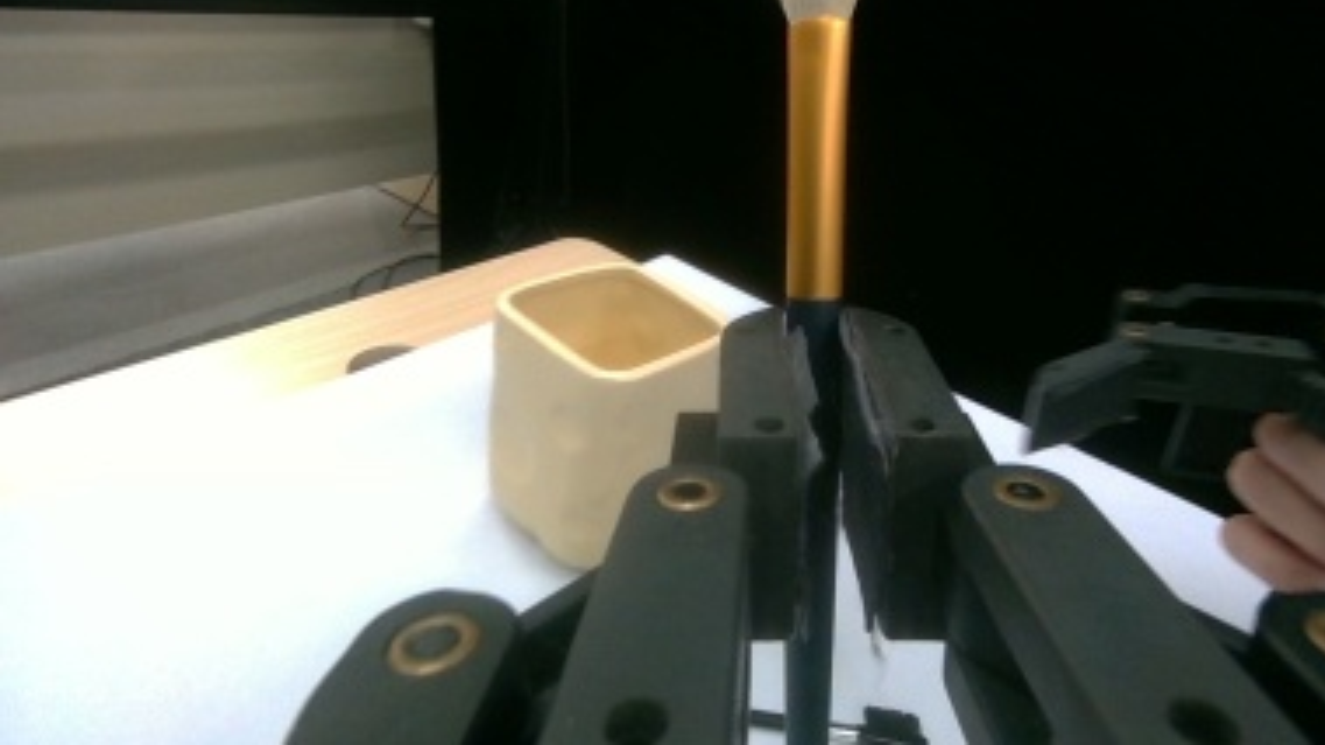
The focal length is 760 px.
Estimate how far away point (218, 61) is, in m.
1.30
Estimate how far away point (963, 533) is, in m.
0.07
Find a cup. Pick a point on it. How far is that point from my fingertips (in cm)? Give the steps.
Where the fingertips would meet: at (807, 376), depth ≈ 11.4 cm
Cup: at (603, 337), depth ≈ 37.5 cm
Forward = object depth − fingertip depth = 37.5 − 11.4 = 26.1 cm
Right of the fingertips ≈ -7.8 cm
Down from the fingertips ≈ -0.2 cm
Straight-line distance = √(forward² + right² + down²) = √(26.1² + (-7.8)² + (-0.2)²) = 27.2 cm
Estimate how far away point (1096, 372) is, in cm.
20.1
